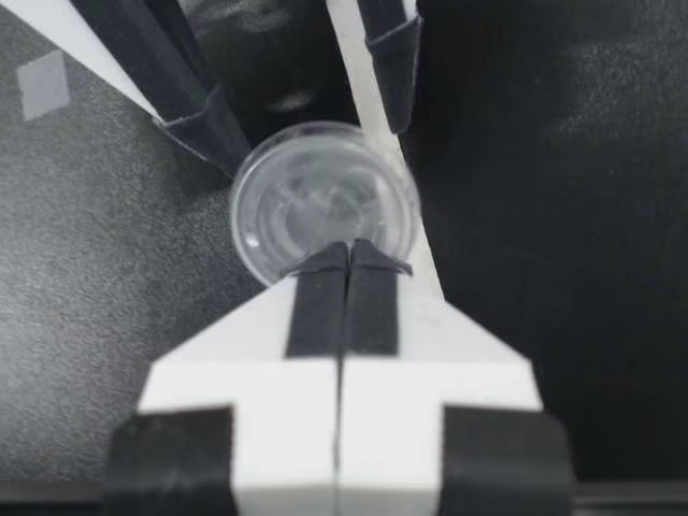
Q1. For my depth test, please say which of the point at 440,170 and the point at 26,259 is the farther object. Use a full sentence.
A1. Of the two, the point at 440,170 and the point at 26,259, the farther is the point at 26,259.

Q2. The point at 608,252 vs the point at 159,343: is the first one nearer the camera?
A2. Yes

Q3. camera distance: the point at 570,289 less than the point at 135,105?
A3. Yes

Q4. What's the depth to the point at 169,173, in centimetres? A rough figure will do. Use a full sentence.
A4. The point at 169,173 is at a depth of 21 cm.

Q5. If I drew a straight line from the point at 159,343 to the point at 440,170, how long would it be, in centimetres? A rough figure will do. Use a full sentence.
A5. Measured in 3D, the distance from the point at 159,343 to the point at 440,170 is 10 cm.

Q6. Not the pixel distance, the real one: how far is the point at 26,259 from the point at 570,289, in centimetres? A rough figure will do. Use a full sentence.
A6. A string stretched from the point at 26,259 to the point at 570,289 would measure 17 cm.

